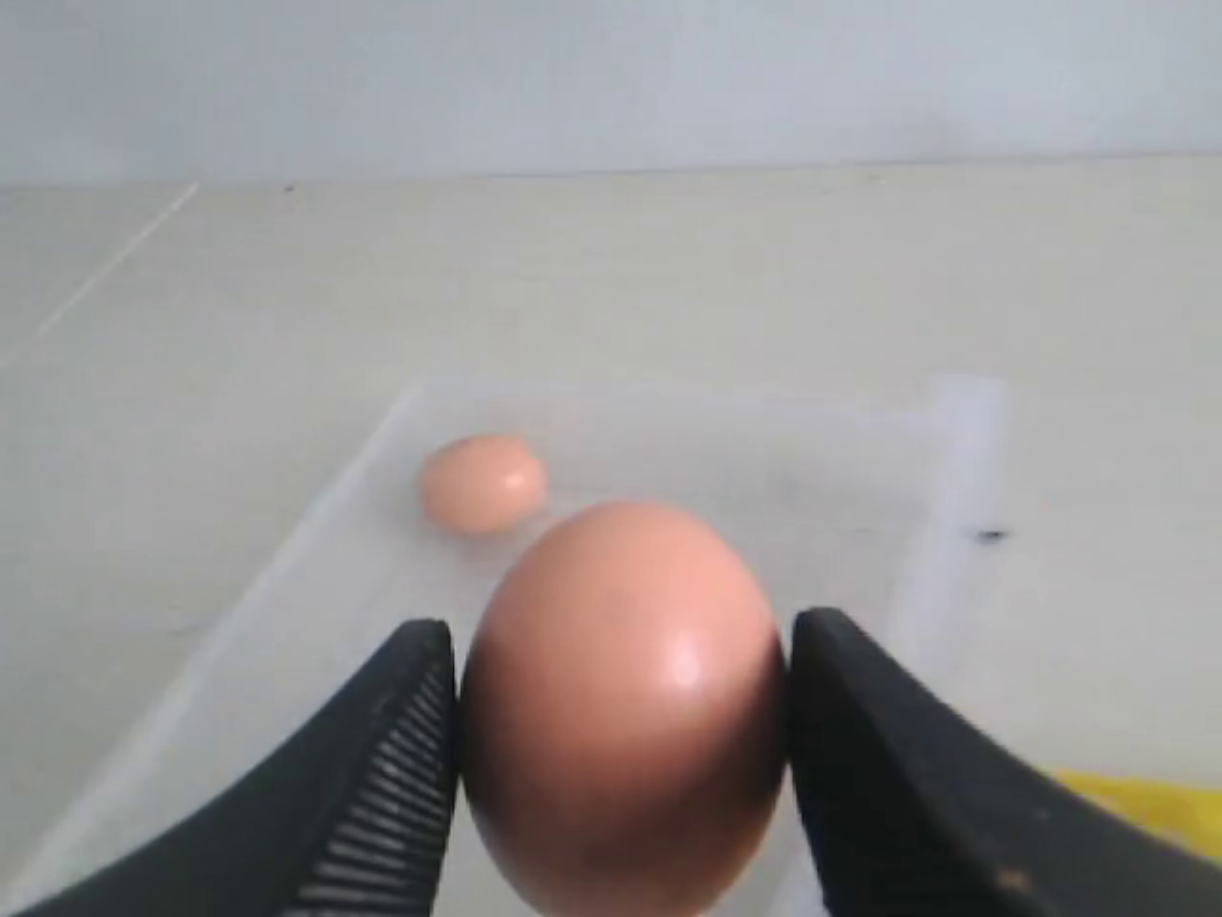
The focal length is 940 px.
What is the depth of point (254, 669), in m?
0.41
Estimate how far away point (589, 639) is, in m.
0.11
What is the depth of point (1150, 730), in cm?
28.2
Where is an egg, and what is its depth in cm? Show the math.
Position in the image: (621, 744)
Opposite edges: (461, 709), (781, 709)
Size in pixels = 781 - 461 = 320 px
Physical size ≈ 3.9 cm
Distance = focal length · physical size / size in pixels = 940 · 3.9 / 320 = 11.5 cm
